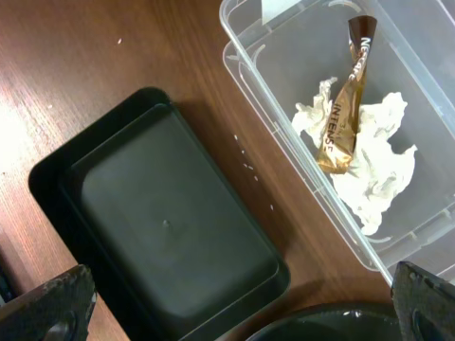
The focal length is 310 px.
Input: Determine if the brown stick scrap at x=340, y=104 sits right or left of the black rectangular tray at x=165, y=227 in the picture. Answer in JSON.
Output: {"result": "right"}
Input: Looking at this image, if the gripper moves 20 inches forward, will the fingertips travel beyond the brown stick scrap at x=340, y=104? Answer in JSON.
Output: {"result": true}
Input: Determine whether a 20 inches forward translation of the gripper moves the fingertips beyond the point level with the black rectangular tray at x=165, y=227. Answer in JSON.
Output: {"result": true}
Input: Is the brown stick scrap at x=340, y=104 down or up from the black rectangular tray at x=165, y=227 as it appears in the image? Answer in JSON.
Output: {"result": "up"}
